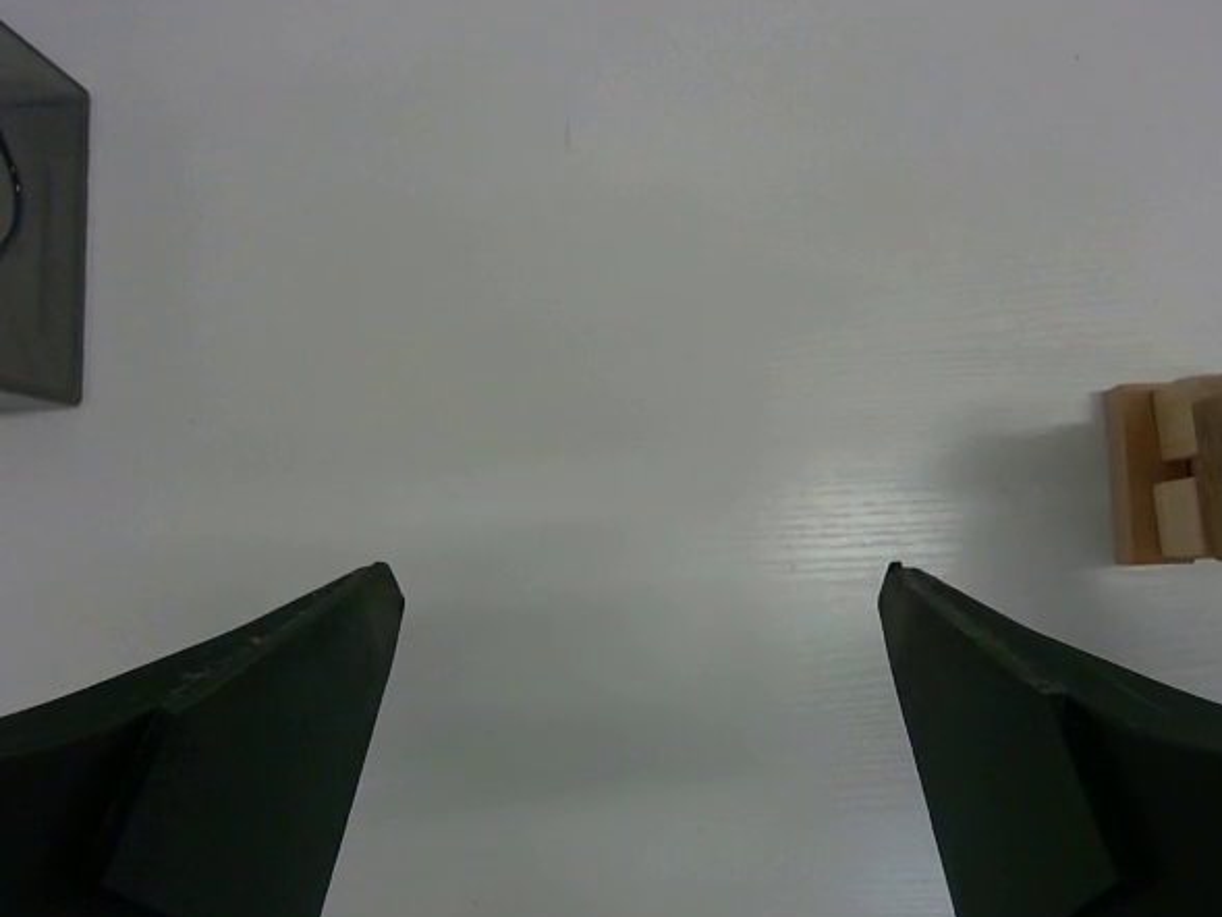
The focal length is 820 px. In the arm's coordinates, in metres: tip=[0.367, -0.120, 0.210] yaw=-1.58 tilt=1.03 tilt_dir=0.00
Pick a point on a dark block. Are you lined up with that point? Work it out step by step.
Dark block: pixel (44, 106)
Spot straight below the gripper: (669, 599)
Offset right in the image ≈ -0.271 m
Offset up in the image ≈ 0.218 m
Image right, in the arm's axes = (cos(yaw), sin(yaw)) = (cos(-1.58), sin(-1.58)) = (-0.009, -1.000)
Image up, in the arm's axes = (-sin(yaw), cos(yaw)) = (1.000, -0.009)
Move = offset right * image right + offset up * image up = -0.271 * (-0.009, -1.000) + 0.218 * (1.000, -0.009) = (0.220, 0.269) m
Goal = tip + move = (0.367, -0.120) + (0.220, 0.269) = (0.587, 0.149) m
Length of the move = sqrt(0.220^2 + 0.269^2) = 0.348 m
Lined up (within 0.02 m)? 0.348 >= 0.02, so no
